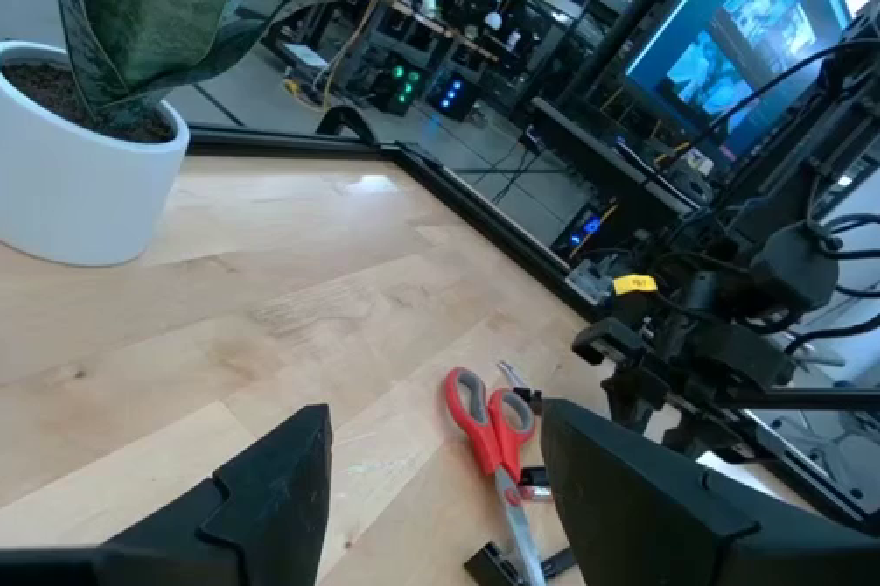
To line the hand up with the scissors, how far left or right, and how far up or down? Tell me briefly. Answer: Correction is 2.6 inches right and 5.3 inches down.
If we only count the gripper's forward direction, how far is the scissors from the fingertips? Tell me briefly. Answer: About 8.7 inches.
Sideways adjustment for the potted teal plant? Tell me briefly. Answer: 5.7 inches left, roughly.
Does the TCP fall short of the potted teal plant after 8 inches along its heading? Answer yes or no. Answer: no
